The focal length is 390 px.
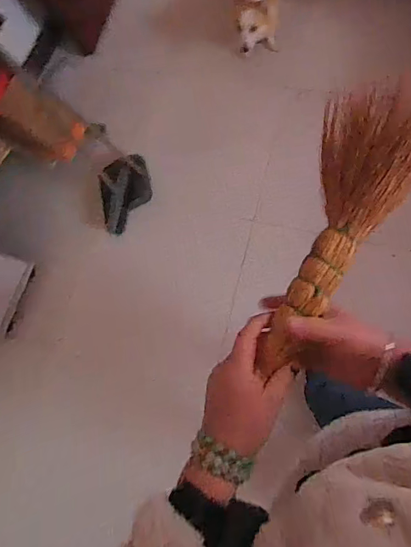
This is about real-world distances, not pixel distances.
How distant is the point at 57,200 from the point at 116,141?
510 millimetres

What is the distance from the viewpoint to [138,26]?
1.75 metres

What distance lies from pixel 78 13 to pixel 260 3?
2.875 feet

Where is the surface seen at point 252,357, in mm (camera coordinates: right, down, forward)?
(51, 75, 414)

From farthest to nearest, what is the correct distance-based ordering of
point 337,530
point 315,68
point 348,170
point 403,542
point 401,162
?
1. point 315,68
2. point 348,170
3. point 401,162
4. point 337,530
5. point 403,542

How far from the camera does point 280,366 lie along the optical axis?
0.41m

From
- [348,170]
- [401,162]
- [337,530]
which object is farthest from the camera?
[348,170]

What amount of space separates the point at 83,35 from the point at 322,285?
1.81 metres

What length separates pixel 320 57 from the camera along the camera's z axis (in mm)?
1641

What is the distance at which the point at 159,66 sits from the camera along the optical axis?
181.9 cm

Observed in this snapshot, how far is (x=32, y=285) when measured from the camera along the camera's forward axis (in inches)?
67.20

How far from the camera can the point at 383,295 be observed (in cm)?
137.0

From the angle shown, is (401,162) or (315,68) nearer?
(401,162)

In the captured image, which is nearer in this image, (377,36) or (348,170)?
(348,170)

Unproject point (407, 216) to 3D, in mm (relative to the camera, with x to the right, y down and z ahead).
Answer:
(708, -208, 1280)

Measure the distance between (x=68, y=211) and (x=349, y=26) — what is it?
1478 mm

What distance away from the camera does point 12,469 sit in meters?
1.73

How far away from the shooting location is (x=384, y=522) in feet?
0.78

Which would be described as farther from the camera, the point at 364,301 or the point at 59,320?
the point at 59,320

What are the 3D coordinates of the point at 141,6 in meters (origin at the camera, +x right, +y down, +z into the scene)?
(-0.320, -1.325, 1.716)

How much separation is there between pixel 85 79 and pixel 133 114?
0.27 meters

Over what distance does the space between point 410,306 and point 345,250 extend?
108.3 centimetres

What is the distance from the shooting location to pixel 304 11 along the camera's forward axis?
1537 millimetres
